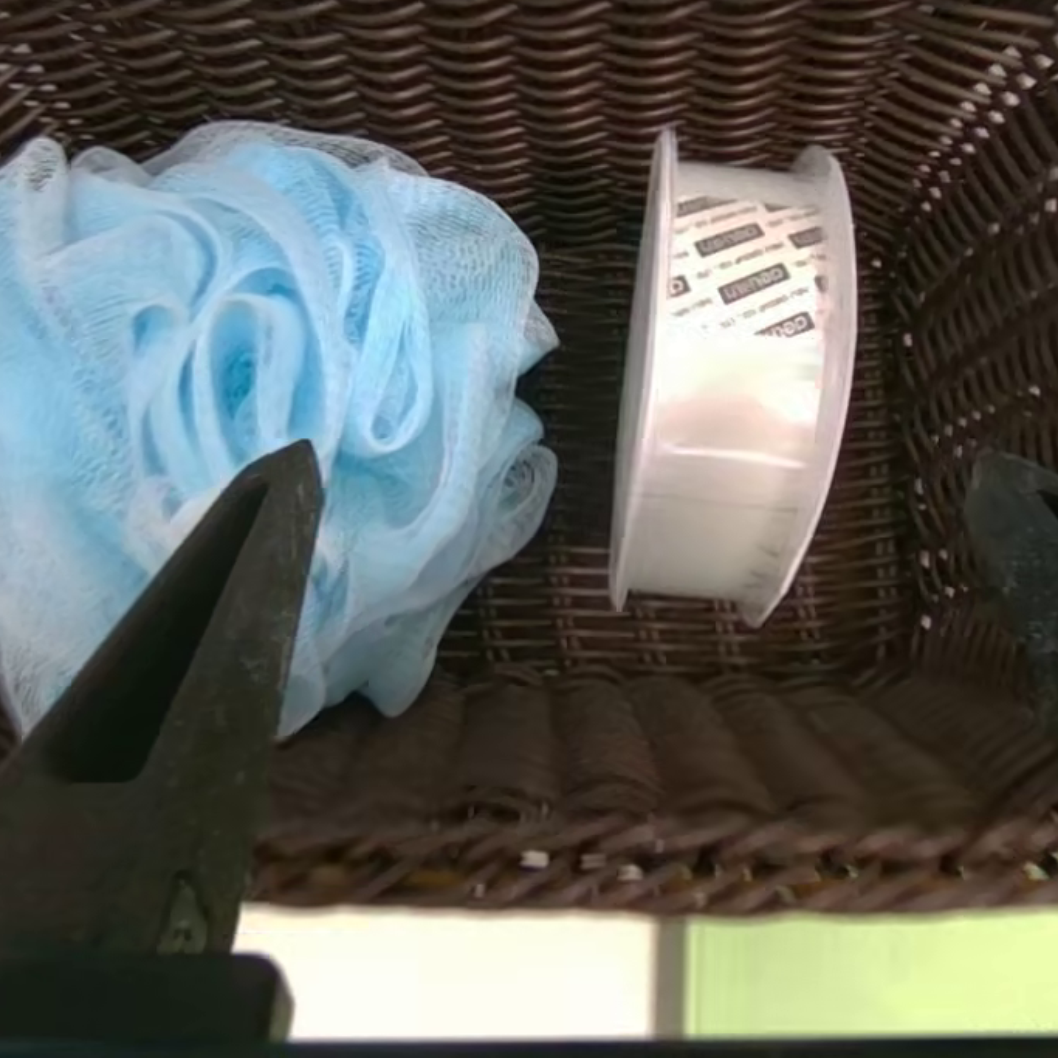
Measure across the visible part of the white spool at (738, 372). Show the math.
True span ≈ 9.5 cm
Endpoints: (712, 596), (762, 171)
Span in the image = √((762 - 712)² + (596 - 171)²) = 428 px
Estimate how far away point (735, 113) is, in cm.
25.3
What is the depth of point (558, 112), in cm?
25.2
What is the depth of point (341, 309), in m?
0.187
